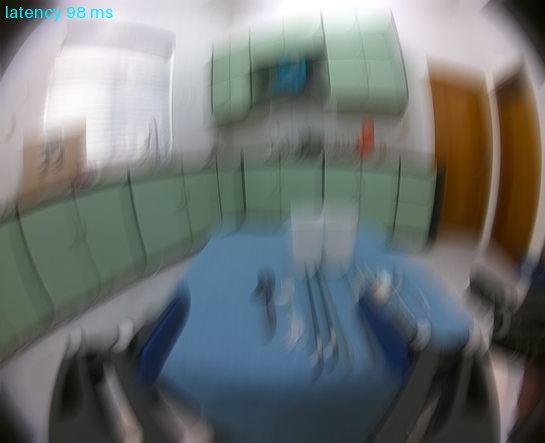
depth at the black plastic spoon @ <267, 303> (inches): 13.7
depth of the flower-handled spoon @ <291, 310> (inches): 13.3
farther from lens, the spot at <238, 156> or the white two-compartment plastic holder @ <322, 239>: spot at <238, 156>
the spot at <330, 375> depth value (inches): 8.3
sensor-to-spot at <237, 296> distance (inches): 14.9
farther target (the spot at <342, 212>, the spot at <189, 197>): spot at <189, 197>
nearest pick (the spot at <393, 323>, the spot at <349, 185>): spot at <393, 323>
